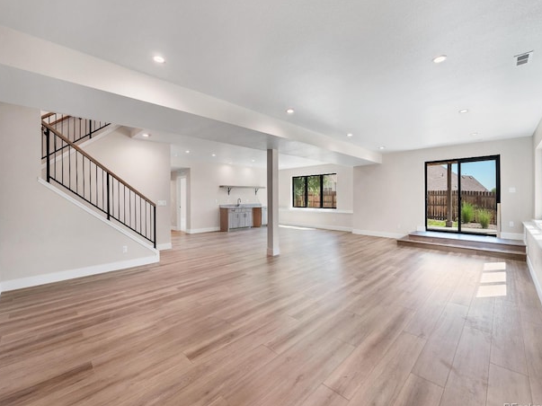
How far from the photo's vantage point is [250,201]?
11156 mm

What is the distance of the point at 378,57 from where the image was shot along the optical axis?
8.07 ft

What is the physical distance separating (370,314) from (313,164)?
809 cm

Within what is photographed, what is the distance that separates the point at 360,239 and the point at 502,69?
18.4ft

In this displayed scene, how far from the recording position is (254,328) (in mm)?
2433

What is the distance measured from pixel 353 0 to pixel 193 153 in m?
6.81

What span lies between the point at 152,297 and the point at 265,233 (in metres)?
6.05

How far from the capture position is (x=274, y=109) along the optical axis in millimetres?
3893

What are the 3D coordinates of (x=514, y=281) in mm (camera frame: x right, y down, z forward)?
(3836, 1236, 3678)

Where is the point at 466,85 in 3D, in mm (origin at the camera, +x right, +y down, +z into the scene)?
(2594, -1559, 3074)

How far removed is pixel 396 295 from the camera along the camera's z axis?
3.20 m

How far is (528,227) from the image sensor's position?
444 cm

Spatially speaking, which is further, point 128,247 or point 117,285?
point 128,247

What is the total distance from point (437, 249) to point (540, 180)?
2532 millimetres

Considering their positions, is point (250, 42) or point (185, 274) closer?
point (250, 42)

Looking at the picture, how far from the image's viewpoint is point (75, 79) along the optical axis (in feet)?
7.87

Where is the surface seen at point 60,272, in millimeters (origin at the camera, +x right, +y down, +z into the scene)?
(-3398, 1124, 3883)

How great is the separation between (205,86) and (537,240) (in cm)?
502

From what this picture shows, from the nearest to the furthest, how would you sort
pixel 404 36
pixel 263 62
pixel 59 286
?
pixel 404 36, pixel 263 62, pixel 59 286

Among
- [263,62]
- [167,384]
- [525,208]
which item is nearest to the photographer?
[167,384]

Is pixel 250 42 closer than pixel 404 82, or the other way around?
pixel 250 42

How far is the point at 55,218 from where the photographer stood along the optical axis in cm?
384

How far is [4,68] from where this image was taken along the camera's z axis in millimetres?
2153
